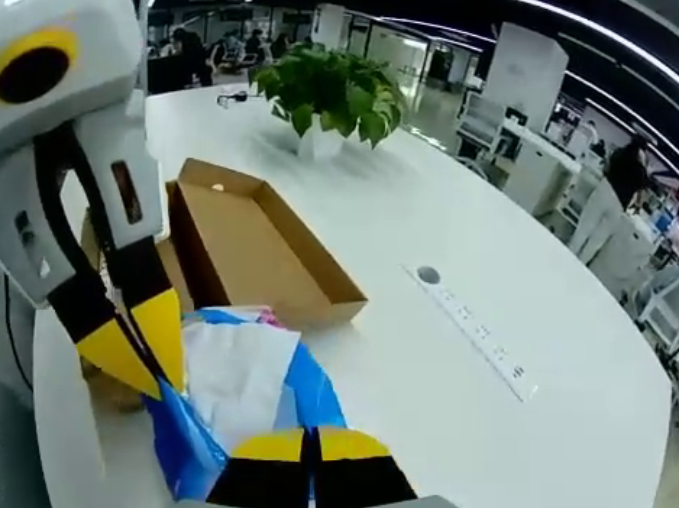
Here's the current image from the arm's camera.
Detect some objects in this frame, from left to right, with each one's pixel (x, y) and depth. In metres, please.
1. brown cardboard box: [238, 242]; 0.368 m
2. green potted plant: [326, 96]; 0.557 m
3. gray office chair: [479, 122]; 2.420 m
4. white power strip: [516, 377]; 0.351 m
5. white desk: [539, 141]; 2.199 m

